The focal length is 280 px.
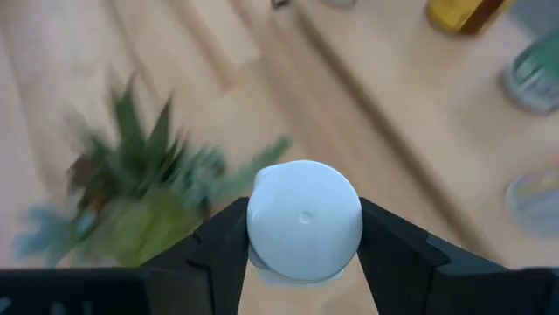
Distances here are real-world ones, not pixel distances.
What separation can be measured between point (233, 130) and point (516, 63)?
28.5cm

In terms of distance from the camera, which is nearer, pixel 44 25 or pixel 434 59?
pixel 434 59

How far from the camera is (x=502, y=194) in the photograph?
0.24 metres

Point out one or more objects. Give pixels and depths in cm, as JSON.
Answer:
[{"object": "white-capped bottle", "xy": [304, 218], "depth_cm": 9.3}]

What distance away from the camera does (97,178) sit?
0.19m

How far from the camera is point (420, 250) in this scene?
65mm

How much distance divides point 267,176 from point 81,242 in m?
0.17

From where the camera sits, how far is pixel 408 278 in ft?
0.23

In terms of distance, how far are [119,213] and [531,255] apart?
0.32 m

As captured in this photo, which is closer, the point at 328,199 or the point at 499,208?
the point at 328,199

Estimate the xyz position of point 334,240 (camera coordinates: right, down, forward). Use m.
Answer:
(0.019, 0.026, 0.093)

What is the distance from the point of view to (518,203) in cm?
22.7

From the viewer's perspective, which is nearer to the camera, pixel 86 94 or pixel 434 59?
pixel 434 59

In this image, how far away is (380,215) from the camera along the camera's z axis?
0.287 ft

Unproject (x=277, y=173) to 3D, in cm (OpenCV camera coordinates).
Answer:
(0.0, 0.5, 9.8)

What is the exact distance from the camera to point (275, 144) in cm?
30.5

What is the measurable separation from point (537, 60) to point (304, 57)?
0.734 ft

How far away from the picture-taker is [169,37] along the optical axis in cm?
36.0
